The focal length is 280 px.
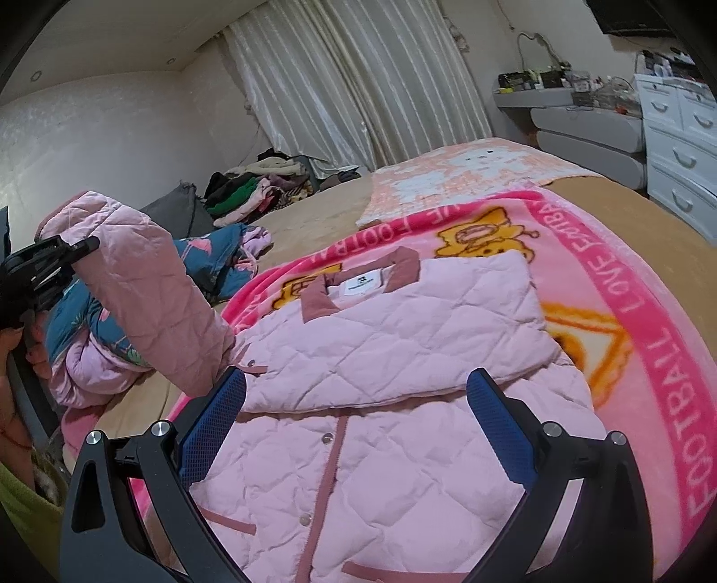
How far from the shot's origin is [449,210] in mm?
588

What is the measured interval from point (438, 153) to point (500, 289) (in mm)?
1365

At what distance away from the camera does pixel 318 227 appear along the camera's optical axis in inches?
42.42

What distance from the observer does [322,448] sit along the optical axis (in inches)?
10.53

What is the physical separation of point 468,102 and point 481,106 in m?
0.133

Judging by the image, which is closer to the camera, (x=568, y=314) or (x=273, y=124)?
(x=568, y=314)

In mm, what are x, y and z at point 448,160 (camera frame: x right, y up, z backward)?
(441, 642, -1158)

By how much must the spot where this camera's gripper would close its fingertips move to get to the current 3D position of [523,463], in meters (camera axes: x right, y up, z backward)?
(0.048, -0.013, 0.071)

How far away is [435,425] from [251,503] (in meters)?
0.220

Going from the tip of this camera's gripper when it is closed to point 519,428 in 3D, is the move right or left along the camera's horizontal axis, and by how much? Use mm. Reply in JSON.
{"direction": "right", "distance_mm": 49}

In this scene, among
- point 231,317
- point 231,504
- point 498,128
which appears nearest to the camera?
point 231,504

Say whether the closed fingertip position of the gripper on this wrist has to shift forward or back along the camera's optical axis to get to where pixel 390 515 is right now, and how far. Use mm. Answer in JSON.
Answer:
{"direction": "forward", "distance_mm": 48}

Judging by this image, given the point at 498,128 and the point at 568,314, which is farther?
the point at 498,128

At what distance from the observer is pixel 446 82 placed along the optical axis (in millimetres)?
1917

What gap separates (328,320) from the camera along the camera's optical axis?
40.7 centimetres

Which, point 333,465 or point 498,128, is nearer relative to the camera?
point 333,465

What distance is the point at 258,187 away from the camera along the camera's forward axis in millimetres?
2013

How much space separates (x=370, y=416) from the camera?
0.281 meters

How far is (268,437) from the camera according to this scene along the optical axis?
0.306m

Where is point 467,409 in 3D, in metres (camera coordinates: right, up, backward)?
(0.109, -0.112, -0.237)

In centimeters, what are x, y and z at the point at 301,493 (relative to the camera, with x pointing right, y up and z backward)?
(-5.6, -20.3, -22.3)

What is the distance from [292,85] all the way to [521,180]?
2.501 m

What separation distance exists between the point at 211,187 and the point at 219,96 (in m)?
1.313

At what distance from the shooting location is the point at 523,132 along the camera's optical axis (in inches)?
80.53

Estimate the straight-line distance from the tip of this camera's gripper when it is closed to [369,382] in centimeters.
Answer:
17.5

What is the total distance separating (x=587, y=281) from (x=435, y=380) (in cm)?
28.1

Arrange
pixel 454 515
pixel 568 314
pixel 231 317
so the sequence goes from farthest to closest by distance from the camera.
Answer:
pixel 231 317 > pixel 568 314 > pixel 454 515
